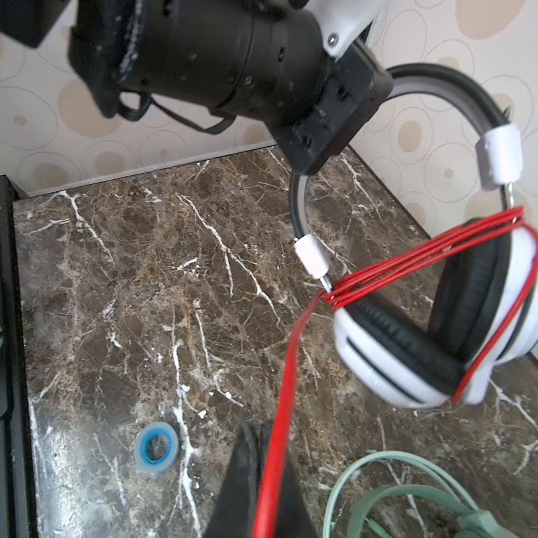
<question>If a robot told to pick up whichever of the blue tape roll or the white-and-black headphones is on the right grabbed the wrong one, which did it grab?
A. the white-and-black headphones
B. the blue tape roll</question>
<answer>B</answer>
<question>To give the white-and-black headphones more sideways clearance from the blue tape roll, which way should the white-and-black headphones be slid in the image, left or right?
A. left
B. right</question>
<answer>B</answer>
